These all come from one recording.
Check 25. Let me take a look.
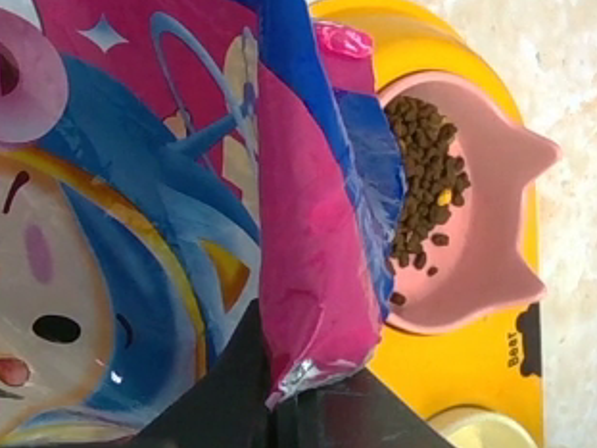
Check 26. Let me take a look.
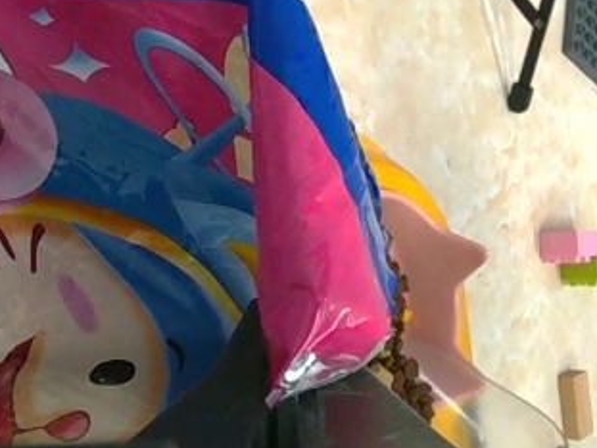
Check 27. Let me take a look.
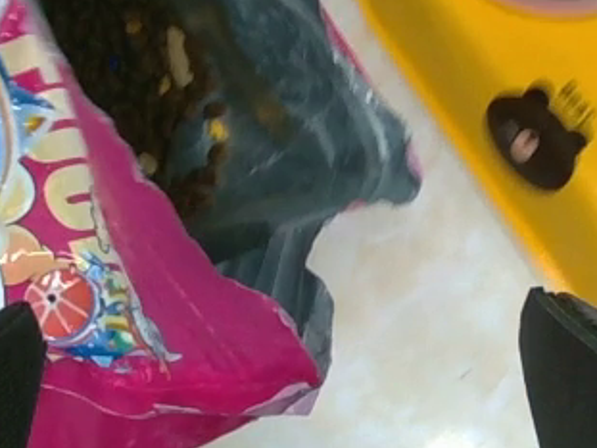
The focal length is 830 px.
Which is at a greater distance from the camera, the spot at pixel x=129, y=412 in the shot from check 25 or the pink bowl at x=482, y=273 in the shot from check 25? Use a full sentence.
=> Depth comparison of the spot at pixel x=129, y=412 in the shot from check 25 and the pink bowl at x=482, y=273 in the shot from check 25: the farther is the pink bowl at x=482, y=273 in the shot from check 25.
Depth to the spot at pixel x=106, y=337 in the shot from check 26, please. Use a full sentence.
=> Relative to the camera, the spot at pixel x=106, y=337 in the shot from check 26 sits at a depth of 0.163 m.
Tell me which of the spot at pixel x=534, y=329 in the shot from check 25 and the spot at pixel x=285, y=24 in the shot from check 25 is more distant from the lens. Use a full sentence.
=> Between the spot at pixel x=534, y=329 in the shot from check 25 and the spot at pixel x=285, y=24 in the shot from check 25, the greater distance from the camera belongs to the spot at pixel x=534, y=329 in the shot from check 25.
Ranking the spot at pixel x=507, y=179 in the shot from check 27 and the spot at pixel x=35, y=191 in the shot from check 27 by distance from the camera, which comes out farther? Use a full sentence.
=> Of the pair the spot at pixel x=507, y=179 in the shot from check 27 and the spot at pixel x=35, y=191 in the shot from check 27, the one farther out is the spot at pixel x=507, y=179 in the shot from check 27.
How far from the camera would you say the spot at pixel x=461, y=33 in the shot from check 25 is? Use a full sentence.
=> In camera coordinates, the spot at pixel x=461, y=33 in the shot from check 25 has a depth of 0.472 m.
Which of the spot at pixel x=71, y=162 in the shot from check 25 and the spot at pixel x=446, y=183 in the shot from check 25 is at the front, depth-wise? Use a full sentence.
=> Of the spot at pixel x=71, y=162 in the shot from check 25 and the spot at pixel x=446, y=183 in the shot from check 25, the camera is closer to the spot at pixel x=71, y=162 in the shot from check 25.
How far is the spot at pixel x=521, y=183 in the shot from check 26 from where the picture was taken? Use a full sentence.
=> The distance from the camera to the spot at pixel x=521, y=183 in the shot from check 26 is 0.633 m.
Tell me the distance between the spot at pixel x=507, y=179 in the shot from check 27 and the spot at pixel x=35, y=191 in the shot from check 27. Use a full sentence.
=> The distance of the spot at pixel x=507, y=179 in the shot from check 27 from the spot at pixel x=35, y=191 in the shot from check 27 is about 0.252 m.
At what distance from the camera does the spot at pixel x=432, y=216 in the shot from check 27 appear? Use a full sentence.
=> The range from the camera to the spot at pixel x=432, y=216 in the shot from check 27 is 0.415 m.
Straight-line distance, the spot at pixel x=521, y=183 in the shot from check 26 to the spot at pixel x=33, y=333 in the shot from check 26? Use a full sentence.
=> The Euclidean distance from the spot at pixel x=521, y=183 in the shot from check 26 to the spot at pixel x=33, y=333 in the shot from check 26 measures 0.522 m.
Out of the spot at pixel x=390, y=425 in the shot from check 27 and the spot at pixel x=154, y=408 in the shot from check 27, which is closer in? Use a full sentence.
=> Of the spot at pixel x=390, y=425 in the shot from check 27 and the spot at pixel x=154, y=408 in the shot from check 27, the lower depth value goes to the spot at pixel x=154, y=408 in the shot from check 27.
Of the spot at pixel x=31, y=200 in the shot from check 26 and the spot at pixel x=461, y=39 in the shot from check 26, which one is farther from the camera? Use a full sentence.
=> Comparing the spot at pixel x=461, y=39 in the shot from check 26 with the spot at pixel x=31, y=200 in the shot from check 26, the object at greater depth is the spot at pixel x=461, y=39 in the shot from check 26.
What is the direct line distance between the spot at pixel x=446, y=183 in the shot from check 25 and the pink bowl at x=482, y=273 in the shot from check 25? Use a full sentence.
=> The distance of the spot at pixel x=446, y=183 in the shot from check 25 from the pink bowl at x=482, y=273 in the shot from check 25 is about 0.052 m.
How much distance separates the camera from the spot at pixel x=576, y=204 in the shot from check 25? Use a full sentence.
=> As far as I can tell, the spot at pixel x=576, y=204 in the shot from check 25 is 0.547 m from the camera.
